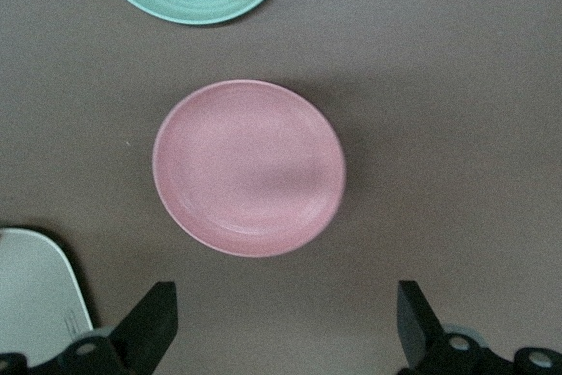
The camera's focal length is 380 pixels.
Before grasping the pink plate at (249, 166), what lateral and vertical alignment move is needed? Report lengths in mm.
left: 59 millimeters, then up: 19 millimeters
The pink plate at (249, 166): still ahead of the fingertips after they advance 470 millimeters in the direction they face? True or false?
false
